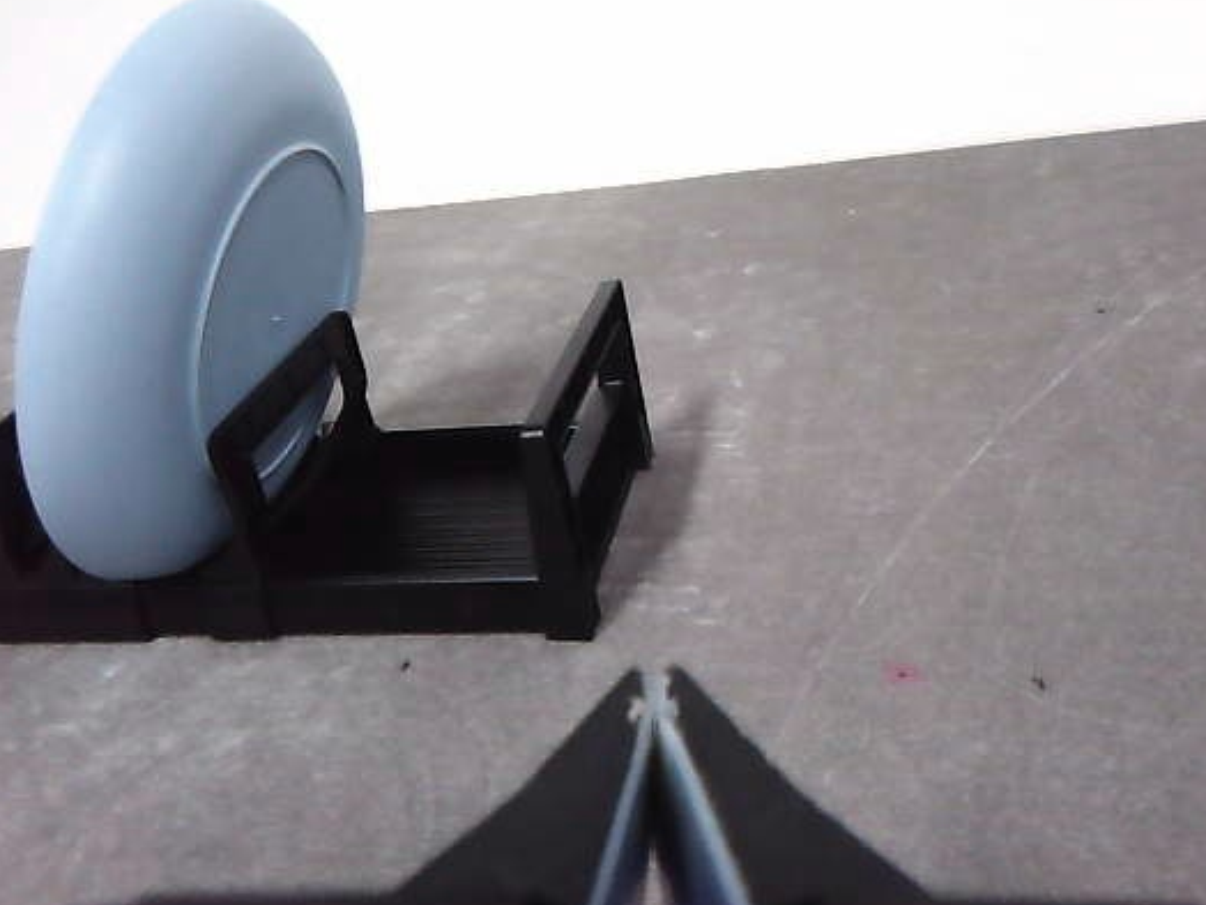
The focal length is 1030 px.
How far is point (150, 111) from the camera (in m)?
0.27
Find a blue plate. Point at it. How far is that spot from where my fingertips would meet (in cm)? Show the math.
Where the fingertips would meet: at (654, 694), depth ≈ 13.4 cm
Blue plate: at (201, 231), depth ≈ 29.2 cm
Forward = object depth - fingertip depth = 29.2 - 13.4 = 15.8 cm
Right of the fingertips ≈ -12.7 cm
Down from the fingertips ≈ -10.0 cm
Total distance = √(forward² + right² + down²) = √(15.8² + (-12.7)² + (-10.0)²) = 22.6 cm
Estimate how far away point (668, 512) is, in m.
0.40
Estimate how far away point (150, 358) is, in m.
0.29
